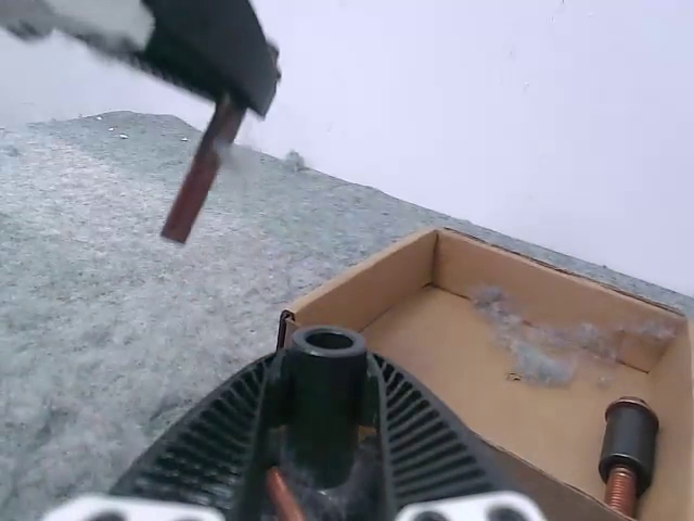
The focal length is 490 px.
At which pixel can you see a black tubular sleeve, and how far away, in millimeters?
[317,399], 118 millimeters

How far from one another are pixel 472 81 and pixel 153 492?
1.476 ft

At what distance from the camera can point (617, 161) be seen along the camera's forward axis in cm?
41.1

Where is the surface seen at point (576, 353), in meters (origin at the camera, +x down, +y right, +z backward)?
(0.058, 0.140, -0.295)

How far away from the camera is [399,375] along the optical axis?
11.3 cm

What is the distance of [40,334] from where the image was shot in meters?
0.254

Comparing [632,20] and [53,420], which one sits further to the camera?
[632,20]

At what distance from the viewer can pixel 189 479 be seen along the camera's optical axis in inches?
3.20

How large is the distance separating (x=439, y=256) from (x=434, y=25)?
0.246 meters

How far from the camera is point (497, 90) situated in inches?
17.48

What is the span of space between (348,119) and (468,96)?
0.442ft

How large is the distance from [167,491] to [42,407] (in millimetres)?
168

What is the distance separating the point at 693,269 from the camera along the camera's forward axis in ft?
1.334

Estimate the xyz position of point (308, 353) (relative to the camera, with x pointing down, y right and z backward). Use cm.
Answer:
(2.3, -0.8, -11.6)

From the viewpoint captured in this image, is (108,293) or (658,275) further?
(658,275)

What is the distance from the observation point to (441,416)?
0.320 ft

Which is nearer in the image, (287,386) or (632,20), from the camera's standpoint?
(287,386)

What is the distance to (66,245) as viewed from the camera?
1.128ft
